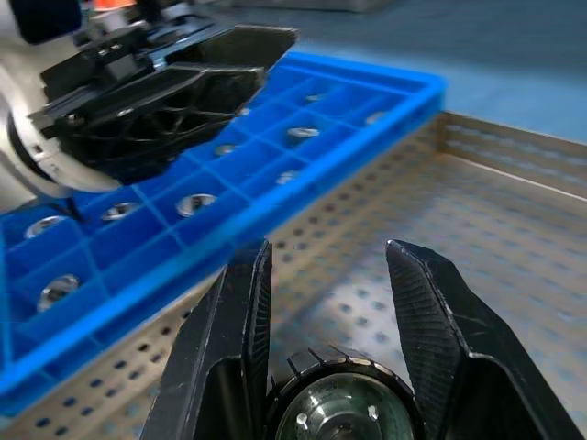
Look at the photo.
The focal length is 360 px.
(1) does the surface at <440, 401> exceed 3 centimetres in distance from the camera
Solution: Yep
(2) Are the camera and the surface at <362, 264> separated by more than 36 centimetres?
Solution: Nope
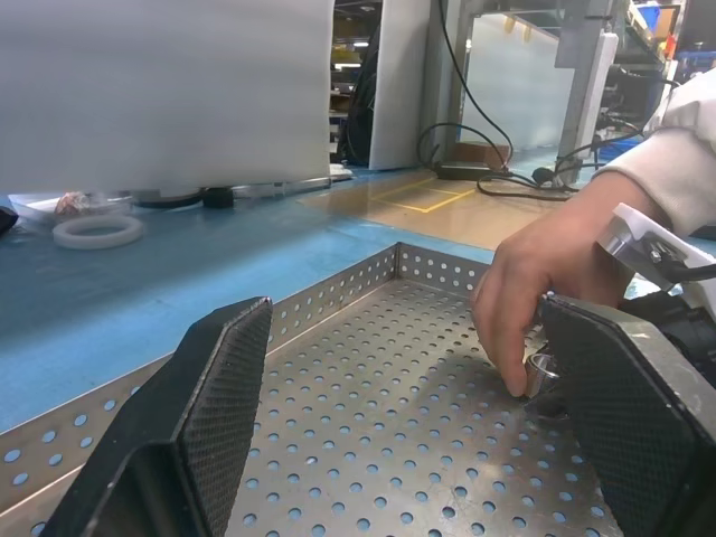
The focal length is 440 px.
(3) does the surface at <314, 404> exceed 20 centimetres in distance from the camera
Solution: Yep
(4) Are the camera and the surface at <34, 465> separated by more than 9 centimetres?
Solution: Yep
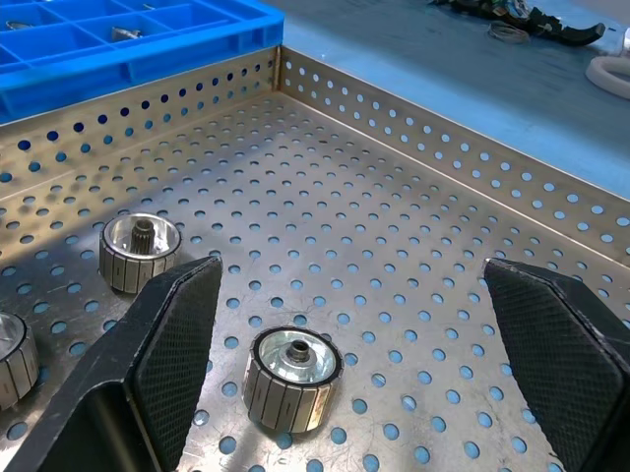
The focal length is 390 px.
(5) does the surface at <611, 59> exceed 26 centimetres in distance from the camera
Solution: Yep
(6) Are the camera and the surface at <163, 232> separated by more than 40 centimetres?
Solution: Nope
